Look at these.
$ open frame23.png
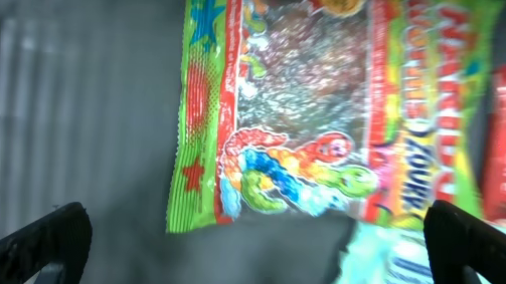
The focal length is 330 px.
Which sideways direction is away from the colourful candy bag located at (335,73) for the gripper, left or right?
Left.
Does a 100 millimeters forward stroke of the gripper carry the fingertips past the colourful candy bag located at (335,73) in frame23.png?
Yep.
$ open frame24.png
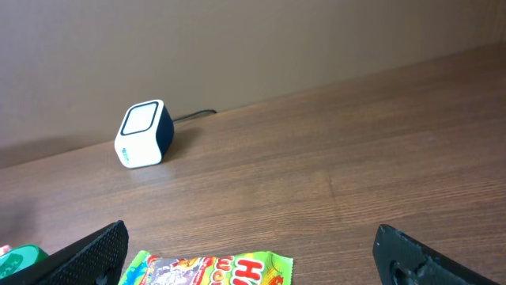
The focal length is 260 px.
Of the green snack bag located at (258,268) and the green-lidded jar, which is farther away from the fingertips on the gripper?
The green-lidded jar.
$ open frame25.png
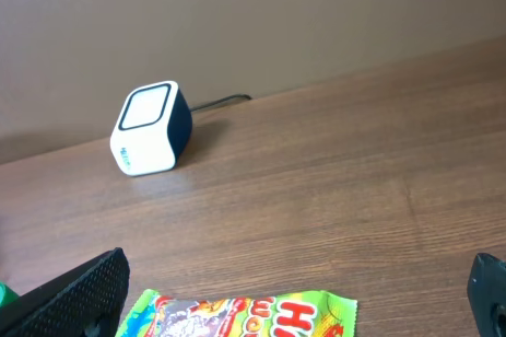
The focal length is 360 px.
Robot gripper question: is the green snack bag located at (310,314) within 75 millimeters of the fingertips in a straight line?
Nope.
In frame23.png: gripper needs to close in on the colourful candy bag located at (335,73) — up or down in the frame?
Up.
